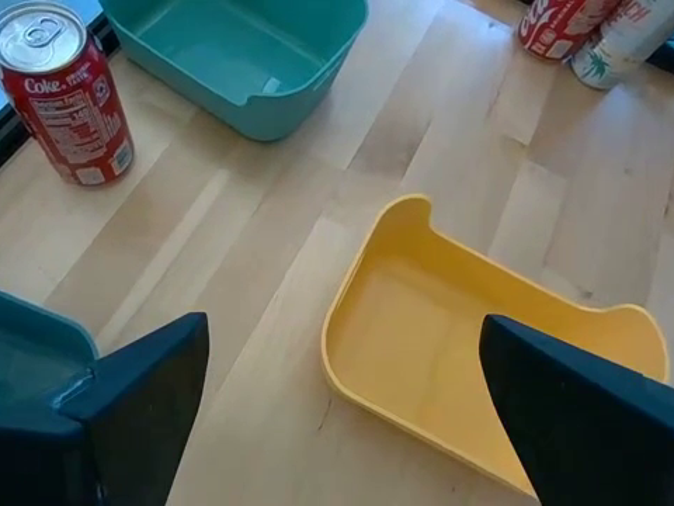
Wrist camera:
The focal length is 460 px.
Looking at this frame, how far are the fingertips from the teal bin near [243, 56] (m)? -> 0.386 metres
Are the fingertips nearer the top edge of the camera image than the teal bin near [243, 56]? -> no
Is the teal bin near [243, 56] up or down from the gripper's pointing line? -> up
